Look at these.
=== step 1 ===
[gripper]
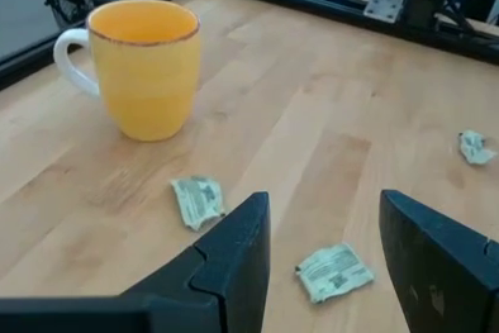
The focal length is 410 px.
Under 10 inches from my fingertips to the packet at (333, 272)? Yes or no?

Yes

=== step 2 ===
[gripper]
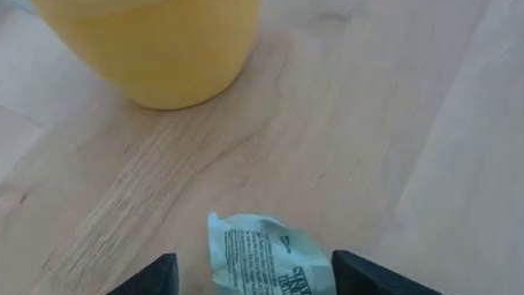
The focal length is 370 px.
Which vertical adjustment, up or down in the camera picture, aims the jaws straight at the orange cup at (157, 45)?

Up

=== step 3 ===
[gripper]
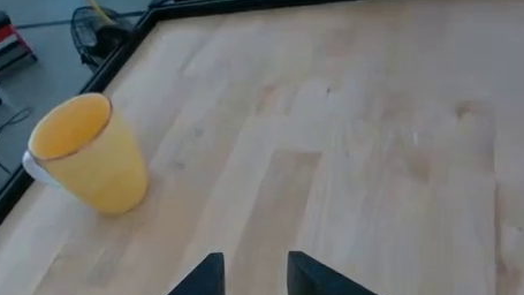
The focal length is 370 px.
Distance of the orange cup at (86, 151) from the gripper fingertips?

9.6 inches

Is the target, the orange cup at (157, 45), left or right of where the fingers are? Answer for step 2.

Left

